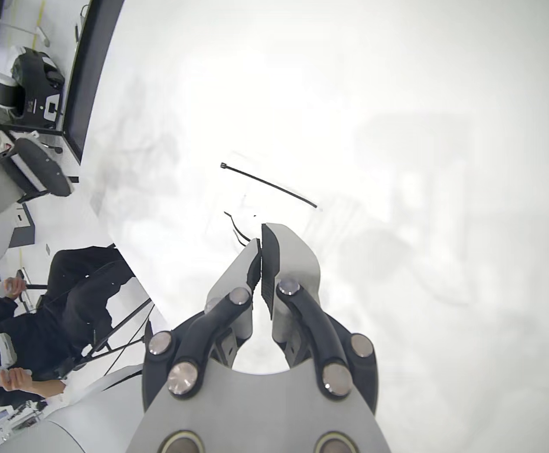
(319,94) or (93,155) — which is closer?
(319,94)

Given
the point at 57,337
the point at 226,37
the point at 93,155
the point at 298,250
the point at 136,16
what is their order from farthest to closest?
the point at 57,337 > the point at 93,155 > the point at 136,16 > the point at 226,37 > the point at 298,250

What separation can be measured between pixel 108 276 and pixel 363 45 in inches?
43.55

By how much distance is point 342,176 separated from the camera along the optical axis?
180 mm

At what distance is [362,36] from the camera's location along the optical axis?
0.15 metres

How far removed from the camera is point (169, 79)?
0.26 meters

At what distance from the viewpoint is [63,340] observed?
0.90 m

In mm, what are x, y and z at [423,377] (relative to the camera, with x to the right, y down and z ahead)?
(128, 131, 175)

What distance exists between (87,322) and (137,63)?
3.579ft

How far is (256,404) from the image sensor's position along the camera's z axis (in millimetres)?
55

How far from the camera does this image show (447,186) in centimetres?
14.8

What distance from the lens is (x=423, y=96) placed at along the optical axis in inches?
5.70

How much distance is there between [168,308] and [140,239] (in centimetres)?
12.5

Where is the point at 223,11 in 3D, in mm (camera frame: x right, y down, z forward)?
(-55, -233, 207)

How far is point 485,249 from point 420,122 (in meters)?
0.10

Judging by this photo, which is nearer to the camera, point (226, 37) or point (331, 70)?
point (331, 70)

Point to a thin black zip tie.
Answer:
(235, 227)

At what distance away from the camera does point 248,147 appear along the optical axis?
0.719 ft
